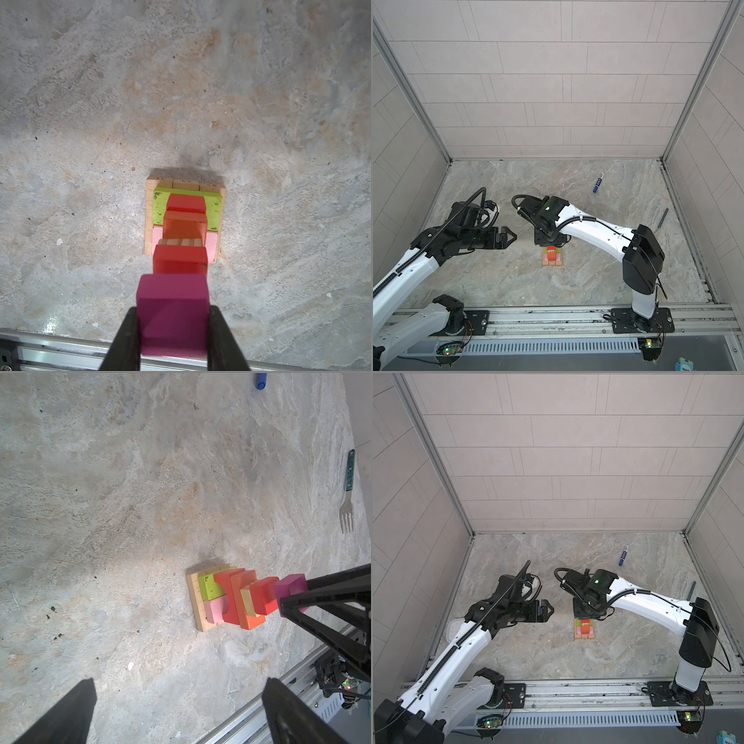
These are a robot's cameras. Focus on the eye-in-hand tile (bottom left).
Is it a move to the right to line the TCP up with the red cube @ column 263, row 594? Yes
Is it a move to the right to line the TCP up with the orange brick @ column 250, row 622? Yes
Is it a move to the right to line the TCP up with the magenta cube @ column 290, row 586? Yes
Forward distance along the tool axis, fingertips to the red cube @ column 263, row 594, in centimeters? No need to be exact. The red cube @ column 263, row 594: 11 centimeters.
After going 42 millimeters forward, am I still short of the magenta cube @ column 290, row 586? Yes
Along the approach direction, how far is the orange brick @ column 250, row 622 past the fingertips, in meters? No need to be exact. Roughly 0.12 meters ahead of the tips.
